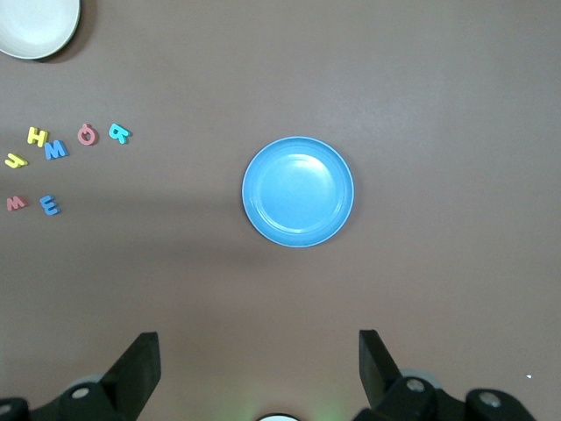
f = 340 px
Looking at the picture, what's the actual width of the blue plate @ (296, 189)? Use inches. 7.7 inches
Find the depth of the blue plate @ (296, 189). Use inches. 24.3 inches
